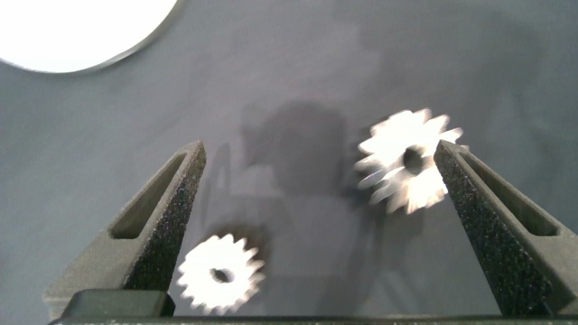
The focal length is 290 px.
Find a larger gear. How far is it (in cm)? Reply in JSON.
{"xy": [400, 145], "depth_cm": 14.4}
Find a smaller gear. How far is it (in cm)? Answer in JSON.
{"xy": [219, 280], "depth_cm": 16.2}
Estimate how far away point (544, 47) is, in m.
0.162
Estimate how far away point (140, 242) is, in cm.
7.4
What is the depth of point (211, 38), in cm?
16.5
